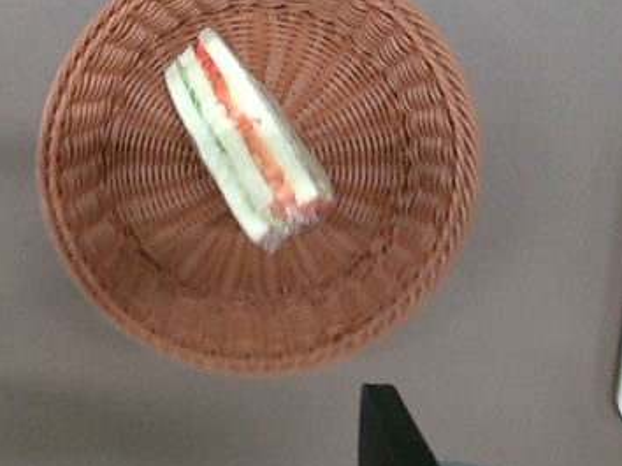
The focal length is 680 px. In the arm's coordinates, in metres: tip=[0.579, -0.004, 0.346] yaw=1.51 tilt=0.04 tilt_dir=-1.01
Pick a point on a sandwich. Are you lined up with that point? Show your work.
Sandwich: at (246, 139)
Where the gripper would land: (211, 156)
Error right in the image ~ 0.024 m
Error up in the image ~ 0.027 m
Image right, in the arm's axes = (cos(yaw), sin(yaw)) = (cos(1.51), sin(1.51)) = (0.061, 0.998)
Image up, in the arm's axes = (-sin(yaw), cos(yaw)) = (-0.998, 0.061)
Move = error right * image right + error up * image up = 0.024 * (0.061, 0.998) + 0.027 * (-0.998, 0.061) = (-0.025, 0.026) m
Target = tip + move = (0.579, -0.004) + (-0.025, 0.026) = (0.554, 0.022) m
Length of the move = sqrt((-0.025)**2 + 0.026**2) = 0.036 m
Lined up (within 0.02 m)? 0.036 >= 0.02, so no
